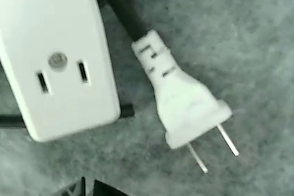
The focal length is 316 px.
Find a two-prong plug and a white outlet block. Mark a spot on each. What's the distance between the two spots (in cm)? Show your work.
Two-prong plug: at (186, 107), depth ~ 10.7 cm
White outlet block: at (56, 54), depth ~ 9.0 cm
Difference across the image ~ 4.3 cm
Depth difference = 10.7 - 9.0 = 1.7 cm
Total distance = sqrt(difference across the image**2 + depth difference**2) = sqrt(4.3**2 + 1.7**2) = 4.6 cm
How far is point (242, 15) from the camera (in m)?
0.109
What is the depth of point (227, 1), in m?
0.108
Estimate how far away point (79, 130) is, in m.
0.100
